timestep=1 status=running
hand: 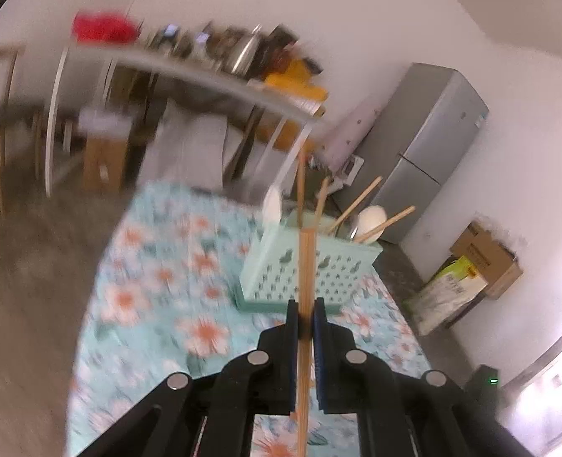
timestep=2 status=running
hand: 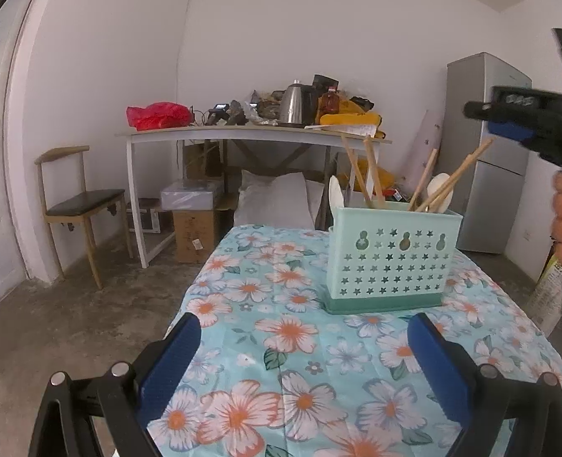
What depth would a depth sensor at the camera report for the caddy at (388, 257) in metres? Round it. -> The depth is 0.3 metres.
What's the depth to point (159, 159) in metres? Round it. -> Roughly 2.0 metres from the viewpoint.
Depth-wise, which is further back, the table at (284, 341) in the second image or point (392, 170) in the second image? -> The farther one is point (392, 170) in the second image.
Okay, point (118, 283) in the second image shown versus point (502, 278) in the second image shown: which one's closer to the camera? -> Point (118, 283) in the second image shown is closer to the camera.
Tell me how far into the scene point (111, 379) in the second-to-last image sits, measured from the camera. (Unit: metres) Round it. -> The camera is 0.2 metres from point (111, 379) in the second-to-last image.
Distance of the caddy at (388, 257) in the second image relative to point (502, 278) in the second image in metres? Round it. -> Roughly 1.8 metres.
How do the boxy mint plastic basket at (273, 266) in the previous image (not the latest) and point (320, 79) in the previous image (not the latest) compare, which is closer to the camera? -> The boxy mint plastic basket at (273, 266) in the previous image (not the latest), it seems.
